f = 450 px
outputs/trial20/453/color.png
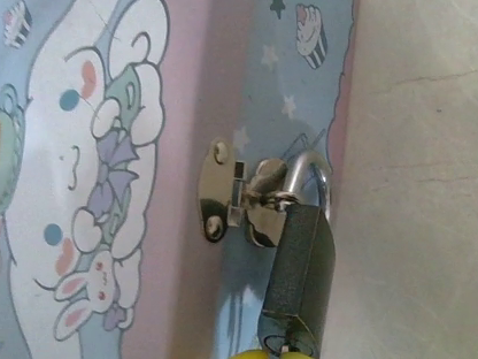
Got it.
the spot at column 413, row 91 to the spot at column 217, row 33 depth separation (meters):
0.05
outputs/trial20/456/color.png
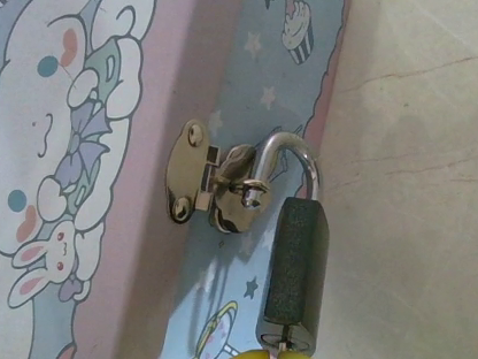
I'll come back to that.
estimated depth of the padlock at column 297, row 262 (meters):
0.09
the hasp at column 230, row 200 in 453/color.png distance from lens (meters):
0.10
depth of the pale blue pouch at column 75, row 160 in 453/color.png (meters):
0.11
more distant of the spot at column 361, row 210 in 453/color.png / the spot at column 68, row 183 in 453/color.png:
spot at column 361, row 210 in 453/color.png
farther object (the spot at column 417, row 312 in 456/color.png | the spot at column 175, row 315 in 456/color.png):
spot at column 417, row 312 in 456/color.png
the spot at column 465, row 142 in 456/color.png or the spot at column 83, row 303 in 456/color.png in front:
spot at column 83, row 303 in 456/color.png
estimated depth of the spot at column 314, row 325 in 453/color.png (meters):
0.09
